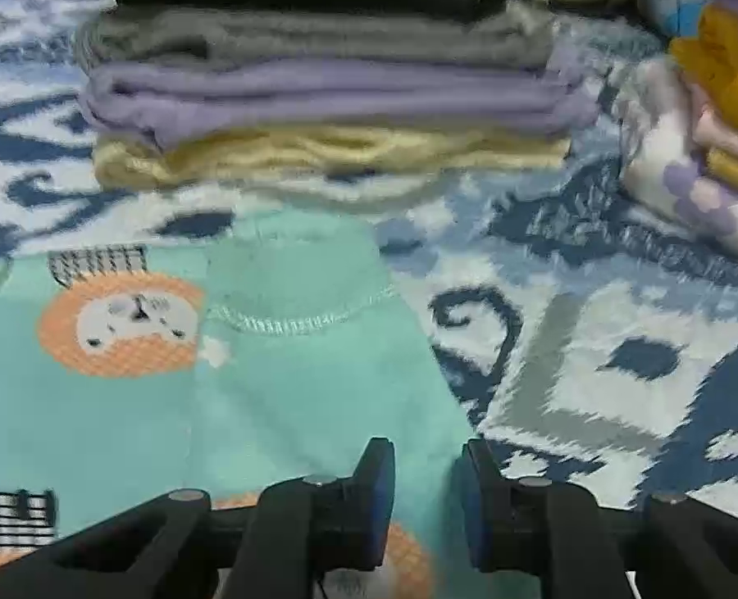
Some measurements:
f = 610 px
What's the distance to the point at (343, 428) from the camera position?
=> approximately 16.7 cm
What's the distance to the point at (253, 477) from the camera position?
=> approximately 15.3 cm
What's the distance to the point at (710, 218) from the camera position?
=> approximately 32.3 cm
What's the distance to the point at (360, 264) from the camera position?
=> approximately 21.5 cm
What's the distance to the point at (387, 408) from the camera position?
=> approximately 17.4 cm
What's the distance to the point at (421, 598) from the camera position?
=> approximately 13.0 cm
